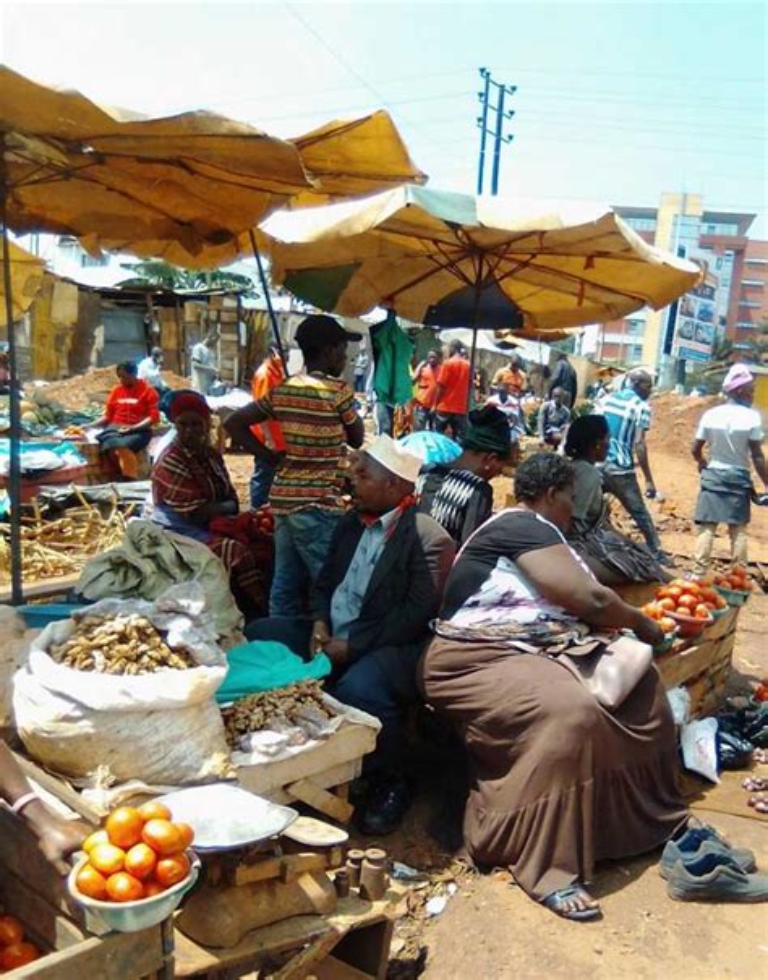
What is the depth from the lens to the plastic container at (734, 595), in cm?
522.9
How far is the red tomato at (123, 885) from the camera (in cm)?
199.3
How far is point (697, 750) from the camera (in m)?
4.29
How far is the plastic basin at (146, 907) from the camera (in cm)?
198.1
